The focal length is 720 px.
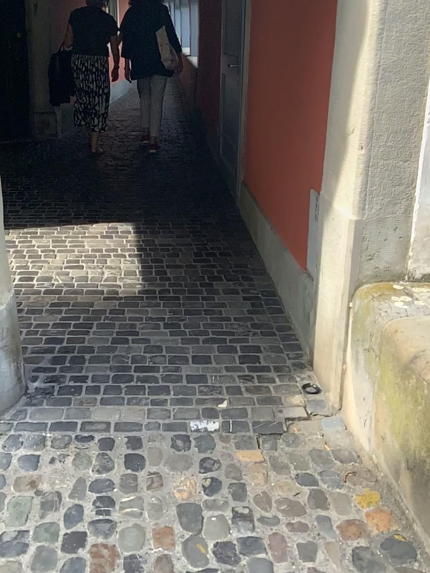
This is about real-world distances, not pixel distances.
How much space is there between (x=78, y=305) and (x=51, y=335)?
0.38 m

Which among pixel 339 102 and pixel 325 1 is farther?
pixel 325 1

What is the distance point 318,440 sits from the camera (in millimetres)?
2665

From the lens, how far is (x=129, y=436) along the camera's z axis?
2649 mm

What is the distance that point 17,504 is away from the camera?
7.43 ft

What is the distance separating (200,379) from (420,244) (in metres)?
1.07

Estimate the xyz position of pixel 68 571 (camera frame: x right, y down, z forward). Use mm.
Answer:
(-411, 802, 2010)

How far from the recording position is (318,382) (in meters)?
3.04

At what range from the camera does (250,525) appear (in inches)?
87.5

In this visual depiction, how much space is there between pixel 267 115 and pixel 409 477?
276cm

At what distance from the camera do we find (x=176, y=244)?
4678 mm

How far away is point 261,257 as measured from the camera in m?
4.43

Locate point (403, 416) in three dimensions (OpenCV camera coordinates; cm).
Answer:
(57, 39, 219)

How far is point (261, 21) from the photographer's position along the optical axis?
451 cm

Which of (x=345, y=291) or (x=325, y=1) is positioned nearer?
(x=345, y=291)

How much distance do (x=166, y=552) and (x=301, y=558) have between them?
394 mm

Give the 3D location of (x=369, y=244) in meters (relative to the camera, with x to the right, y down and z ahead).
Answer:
(0.56, -0.15, 2.61)

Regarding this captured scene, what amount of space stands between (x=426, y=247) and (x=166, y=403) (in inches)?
46.0

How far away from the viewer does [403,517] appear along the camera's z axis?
221 cm

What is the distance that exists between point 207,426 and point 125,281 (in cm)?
150
